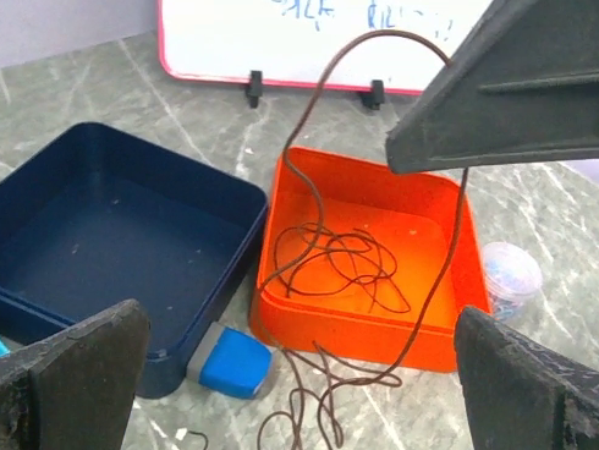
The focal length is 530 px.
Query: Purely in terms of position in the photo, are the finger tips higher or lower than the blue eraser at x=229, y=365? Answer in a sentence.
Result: The finger tips are higher in the photo.
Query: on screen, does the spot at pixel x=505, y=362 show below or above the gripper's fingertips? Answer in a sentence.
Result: In the image, the spot at pixel x=505, y=362 is below the gripper's fingertips.
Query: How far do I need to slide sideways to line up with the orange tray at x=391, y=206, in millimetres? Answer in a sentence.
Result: Laterally, the orange tray at x=391, y=206 lies away from the gripper tips by 77 millimetres right.
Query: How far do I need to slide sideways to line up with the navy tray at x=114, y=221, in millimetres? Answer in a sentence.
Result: Laterally, the navy tray at x=114, y=221 lies away from the gripper tips by 176 millimetres left.
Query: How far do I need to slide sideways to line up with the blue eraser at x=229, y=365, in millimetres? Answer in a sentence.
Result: Laterally, the blue eraser at x=229, y=365 lies away from the gripper tips by 59 millimetres left.
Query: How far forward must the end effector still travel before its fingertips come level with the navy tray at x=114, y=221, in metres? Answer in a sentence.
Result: The along-axis distance from the fingertips to the navy tray at x=114, y=221 works out to 0.229 metres.
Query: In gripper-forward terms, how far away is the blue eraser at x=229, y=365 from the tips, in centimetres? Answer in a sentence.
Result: Only counting the approach direction, the blue eraser at x=229, y=365 is forward of the fingertip plane by 9.3 centimetres.
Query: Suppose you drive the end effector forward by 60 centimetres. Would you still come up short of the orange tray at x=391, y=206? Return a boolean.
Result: false
